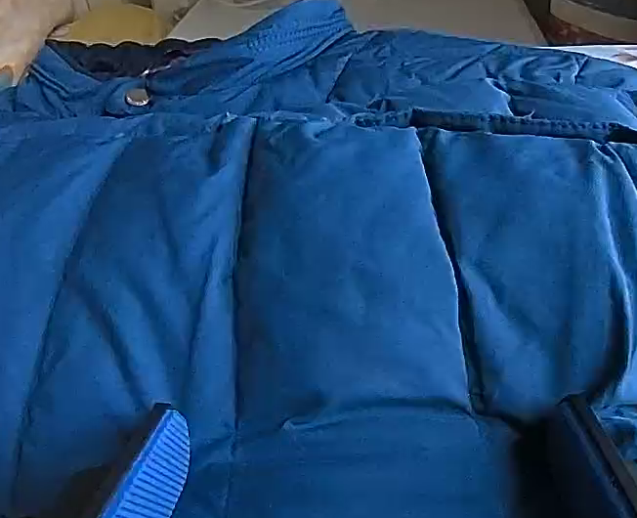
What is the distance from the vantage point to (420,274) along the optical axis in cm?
12.8

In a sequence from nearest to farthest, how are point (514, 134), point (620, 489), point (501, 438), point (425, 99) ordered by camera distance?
point (620, 489), point (501, 438), point (514, 134), point (425, 99)

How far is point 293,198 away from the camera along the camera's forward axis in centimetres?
14.7

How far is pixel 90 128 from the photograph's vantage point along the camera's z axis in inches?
7.78

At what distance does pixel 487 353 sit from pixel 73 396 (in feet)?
0.290

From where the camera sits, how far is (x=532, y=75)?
235mm

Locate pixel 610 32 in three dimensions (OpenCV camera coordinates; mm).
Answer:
(363, -289, 659)

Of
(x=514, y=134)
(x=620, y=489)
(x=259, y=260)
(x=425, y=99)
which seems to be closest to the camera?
(x=620, y=489)

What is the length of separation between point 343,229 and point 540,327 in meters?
0.050

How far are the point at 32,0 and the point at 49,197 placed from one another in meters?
0.987

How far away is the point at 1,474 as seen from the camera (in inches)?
4.49

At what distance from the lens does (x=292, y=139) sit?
164 mm

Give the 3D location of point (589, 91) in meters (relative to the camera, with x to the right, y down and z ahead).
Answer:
(0.101, -0.064, 0.205)

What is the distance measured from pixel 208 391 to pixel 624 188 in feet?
0.367

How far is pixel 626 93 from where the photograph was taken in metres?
0.208

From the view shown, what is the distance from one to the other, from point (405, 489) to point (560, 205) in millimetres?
76

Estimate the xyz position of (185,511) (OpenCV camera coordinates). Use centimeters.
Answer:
(-2.6, 4.8, 10.7)

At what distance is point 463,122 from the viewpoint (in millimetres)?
171

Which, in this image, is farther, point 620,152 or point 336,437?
point 620,152

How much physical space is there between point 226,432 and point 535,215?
8.5 cm

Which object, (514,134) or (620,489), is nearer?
(620,489)

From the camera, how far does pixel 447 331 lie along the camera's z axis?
0.394ft

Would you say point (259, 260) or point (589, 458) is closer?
point (589, 458)
